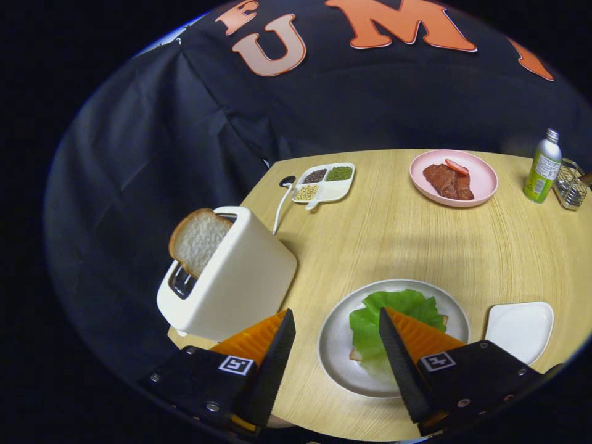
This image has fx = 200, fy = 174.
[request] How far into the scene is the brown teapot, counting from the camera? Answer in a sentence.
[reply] I can't find the brown teapot in this picture.
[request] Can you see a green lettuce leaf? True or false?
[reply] True
